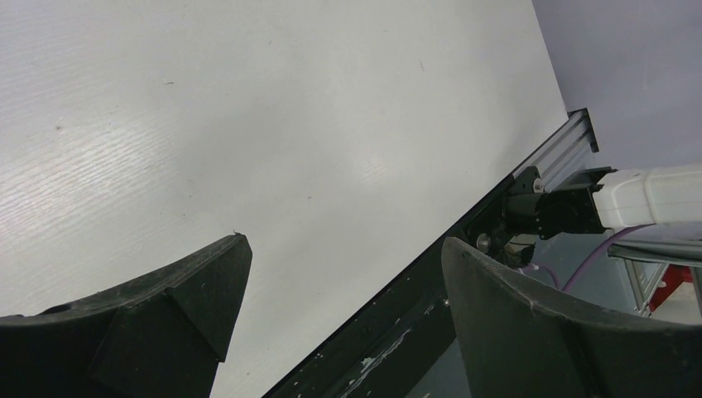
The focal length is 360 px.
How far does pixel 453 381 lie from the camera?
500 mm

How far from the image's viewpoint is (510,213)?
21.41 inches

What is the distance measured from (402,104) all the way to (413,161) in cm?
7.4

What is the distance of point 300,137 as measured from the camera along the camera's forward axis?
38.5cm

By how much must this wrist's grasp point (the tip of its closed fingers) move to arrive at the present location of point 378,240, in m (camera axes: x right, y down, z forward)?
(0.032, 0.029, 0.288)

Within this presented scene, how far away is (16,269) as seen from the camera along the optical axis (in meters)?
0.264

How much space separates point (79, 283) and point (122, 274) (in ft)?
0.098

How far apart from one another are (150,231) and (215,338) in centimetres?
23.8

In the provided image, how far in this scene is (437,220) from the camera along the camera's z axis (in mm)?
489

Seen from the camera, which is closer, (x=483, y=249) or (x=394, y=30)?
(x=394, y=30)

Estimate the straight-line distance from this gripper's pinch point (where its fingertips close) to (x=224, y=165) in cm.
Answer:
23.4

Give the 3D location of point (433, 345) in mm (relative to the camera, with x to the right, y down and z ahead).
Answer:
(104, 190, 480)

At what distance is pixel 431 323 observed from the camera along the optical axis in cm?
47.9

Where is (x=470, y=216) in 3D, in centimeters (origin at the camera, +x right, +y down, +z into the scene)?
(16.7, 2.0, 52.4)

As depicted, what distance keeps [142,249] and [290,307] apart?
0.499ft

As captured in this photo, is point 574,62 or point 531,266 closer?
point 531,266

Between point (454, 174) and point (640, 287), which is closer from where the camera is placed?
point (454, 174)

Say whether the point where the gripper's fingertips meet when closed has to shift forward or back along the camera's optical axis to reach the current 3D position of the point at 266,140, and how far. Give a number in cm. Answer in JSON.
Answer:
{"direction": "forward", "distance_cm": 21.5}

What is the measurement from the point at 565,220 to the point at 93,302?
0.514 meters

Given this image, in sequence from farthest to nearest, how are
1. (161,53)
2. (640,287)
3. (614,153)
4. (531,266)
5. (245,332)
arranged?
(640,287) → (614,153) → (531,266) → (245,332) → (161,53)

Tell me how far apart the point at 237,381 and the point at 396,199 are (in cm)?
26.6

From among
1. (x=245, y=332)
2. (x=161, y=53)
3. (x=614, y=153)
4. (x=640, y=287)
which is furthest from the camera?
(x=640, y=287)

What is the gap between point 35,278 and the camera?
10.60 inches

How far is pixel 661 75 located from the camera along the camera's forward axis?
23.14 inches

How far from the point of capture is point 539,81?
619mm

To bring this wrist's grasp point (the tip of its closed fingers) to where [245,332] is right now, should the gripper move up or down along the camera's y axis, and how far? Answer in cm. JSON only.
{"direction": "down", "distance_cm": 11.0}

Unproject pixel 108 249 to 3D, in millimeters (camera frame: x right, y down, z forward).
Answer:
(-204, 39, 294)
